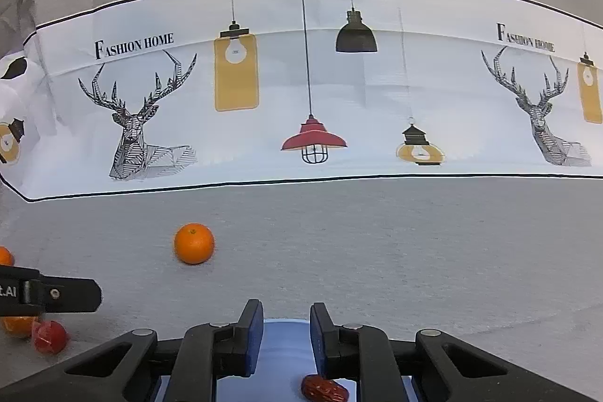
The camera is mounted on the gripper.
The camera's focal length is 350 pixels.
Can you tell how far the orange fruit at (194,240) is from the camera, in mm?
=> 314
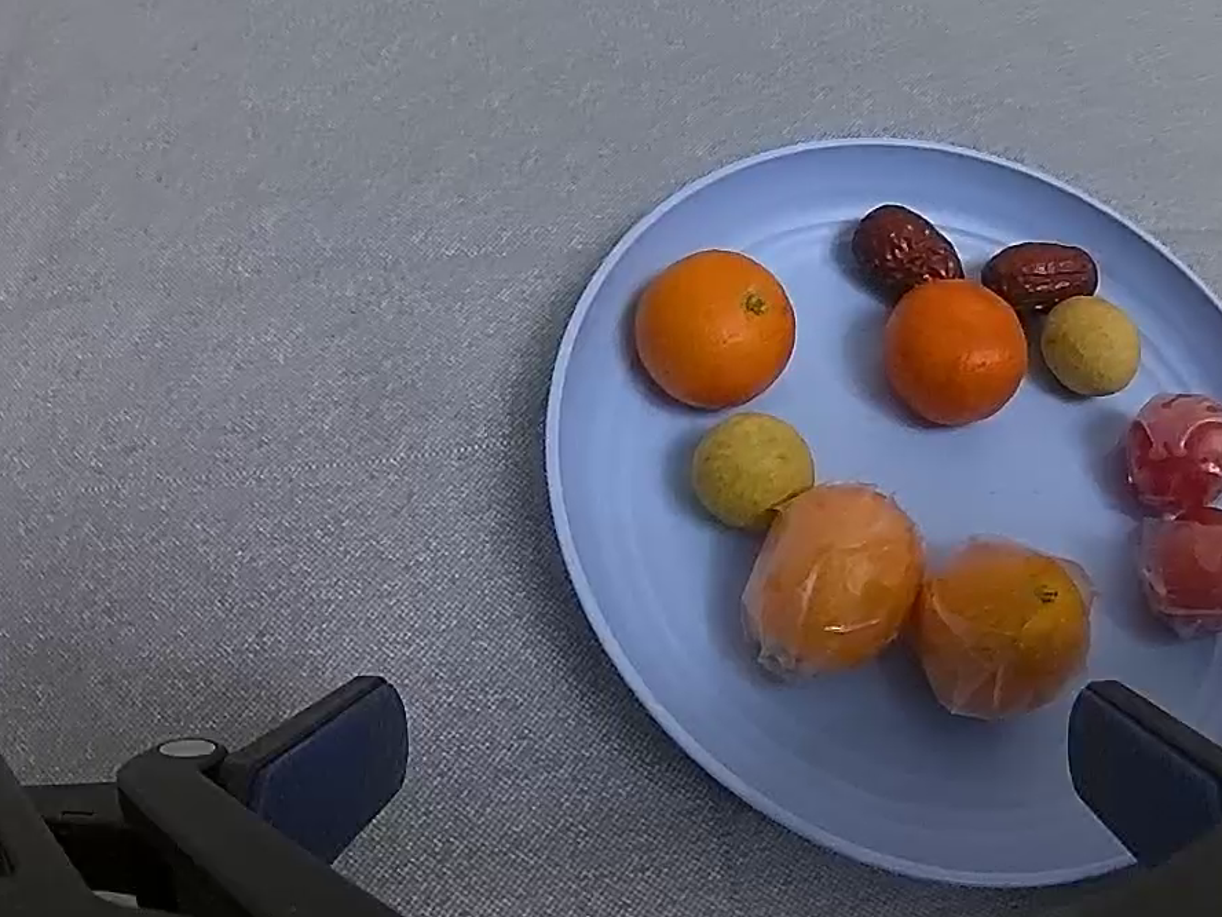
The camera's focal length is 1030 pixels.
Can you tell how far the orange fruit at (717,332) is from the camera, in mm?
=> 236
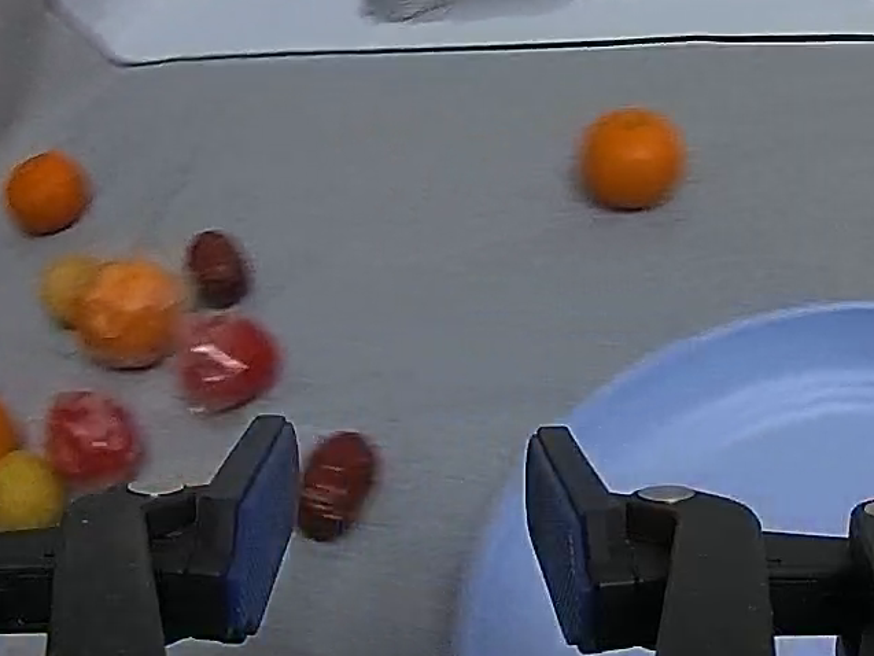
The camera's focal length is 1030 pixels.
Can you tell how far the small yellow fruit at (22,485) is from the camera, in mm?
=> 293
